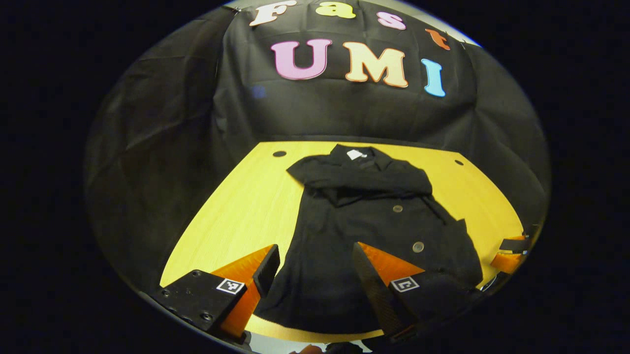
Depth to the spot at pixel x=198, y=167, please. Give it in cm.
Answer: 57.4 cm
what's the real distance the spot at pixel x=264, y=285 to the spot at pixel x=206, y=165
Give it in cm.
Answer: 77.5 cm
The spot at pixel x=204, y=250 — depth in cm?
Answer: 21.5 cm
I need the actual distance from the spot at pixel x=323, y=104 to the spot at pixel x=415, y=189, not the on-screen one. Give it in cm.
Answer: 63.5 cm
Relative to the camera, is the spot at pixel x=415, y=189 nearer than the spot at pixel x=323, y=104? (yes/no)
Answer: yes
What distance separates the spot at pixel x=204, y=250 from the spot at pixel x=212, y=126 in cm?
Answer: 75.1 cm
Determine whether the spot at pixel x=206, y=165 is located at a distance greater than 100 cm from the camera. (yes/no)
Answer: no
